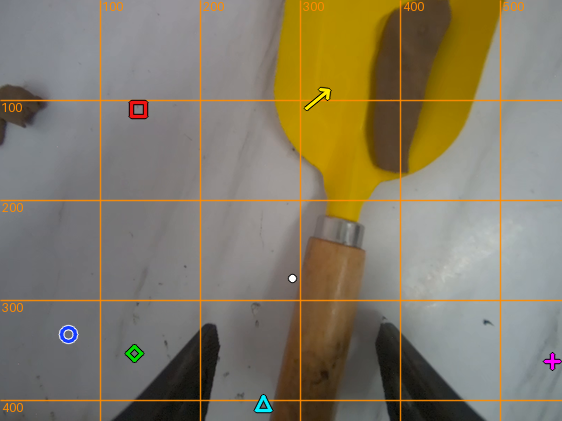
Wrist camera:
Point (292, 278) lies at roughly 10 cm from the camera.
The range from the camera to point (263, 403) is 11 cm.
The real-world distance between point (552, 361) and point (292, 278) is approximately 10 cm.
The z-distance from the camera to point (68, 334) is 13 cm.
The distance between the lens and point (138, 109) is 11 cm.
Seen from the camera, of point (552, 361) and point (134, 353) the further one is point (134, 353).
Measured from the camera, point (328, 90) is 8 cm away.
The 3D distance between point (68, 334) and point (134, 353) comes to 4 cm.
